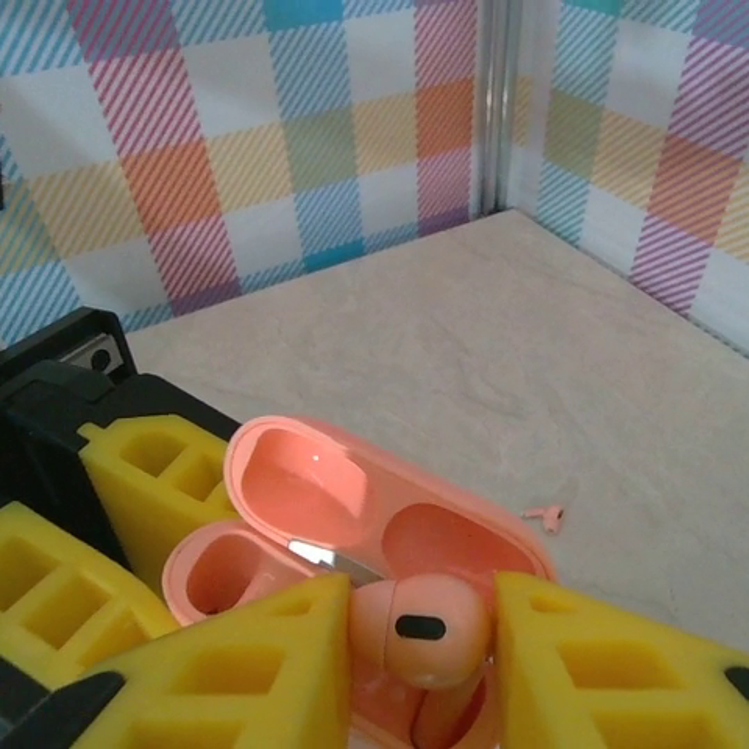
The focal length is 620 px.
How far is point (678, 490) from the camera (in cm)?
48.7
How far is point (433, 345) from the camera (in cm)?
62.8
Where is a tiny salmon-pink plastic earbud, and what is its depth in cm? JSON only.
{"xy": [420, 628], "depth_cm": 7.9}
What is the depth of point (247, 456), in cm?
10.3
